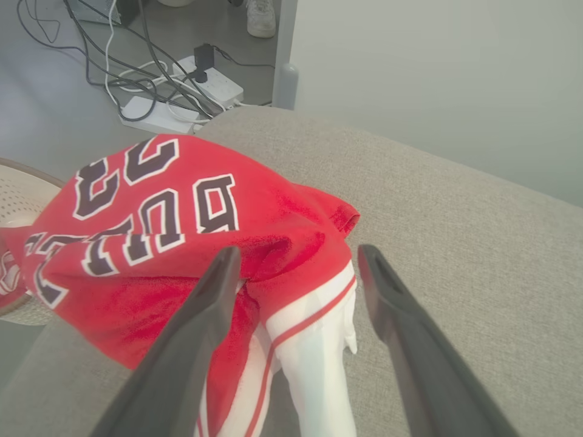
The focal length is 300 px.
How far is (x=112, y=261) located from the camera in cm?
13.3

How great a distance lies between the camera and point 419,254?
0.260 metres

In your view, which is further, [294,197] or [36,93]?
[36,93]

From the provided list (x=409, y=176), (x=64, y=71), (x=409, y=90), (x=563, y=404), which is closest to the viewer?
(x=563, y=404)

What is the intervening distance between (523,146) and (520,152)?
0.63 inches

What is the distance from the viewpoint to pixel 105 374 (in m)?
0.196

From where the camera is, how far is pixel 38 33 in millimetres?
1125

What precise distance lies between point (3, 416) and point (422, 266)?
12.90 inches

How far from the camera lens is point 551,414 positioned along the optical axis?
19.2 cm

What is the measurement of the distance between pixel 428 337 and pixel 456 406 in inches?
0.64

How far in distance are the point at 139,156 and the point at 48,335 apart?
155mm

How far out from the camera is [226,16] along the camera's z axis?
1422mm

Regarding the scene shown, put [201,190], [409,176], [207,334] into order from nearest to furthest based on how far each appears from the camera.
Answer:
[207,334] < [201,190] < [409,176]

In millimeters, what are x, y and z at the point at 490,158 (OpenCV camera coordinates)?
(435, -132, 633)

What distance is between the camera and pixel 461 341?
0.218 metres

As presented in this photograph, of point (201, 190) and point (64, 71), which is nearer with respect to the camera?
point (201, 190)

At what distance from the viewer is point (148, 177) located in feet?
0.568

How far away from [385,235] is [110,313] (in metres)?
0.216

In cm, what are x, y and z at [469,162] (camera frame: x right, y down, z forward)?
(40.0, -12.6, 65.6)

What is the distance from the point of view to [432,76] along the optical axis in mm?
555

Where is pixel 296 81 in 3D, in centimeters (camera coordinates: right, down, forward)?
(1.1, -30.1, 67.0)

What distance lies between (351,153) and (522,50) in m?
0.393

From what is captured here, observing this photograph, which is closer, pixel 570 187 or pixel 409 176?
pixel 409 176
